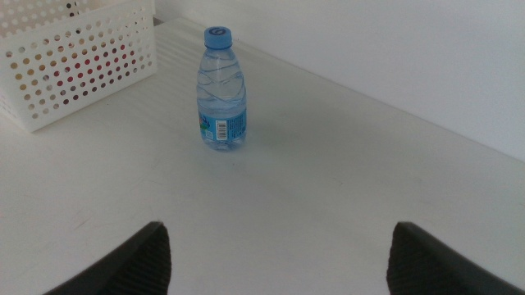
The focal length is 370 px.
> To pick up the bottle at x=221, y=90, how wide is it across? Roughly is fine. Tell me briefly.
Something like 62 mm.
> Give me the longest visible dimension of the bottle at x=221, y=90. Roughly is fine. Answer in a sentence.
It measures roughly 167 mm.
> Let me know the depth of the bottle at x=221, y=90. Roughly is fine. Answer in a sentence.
The camera is 456 mm from the bottle at x=221, y=90.
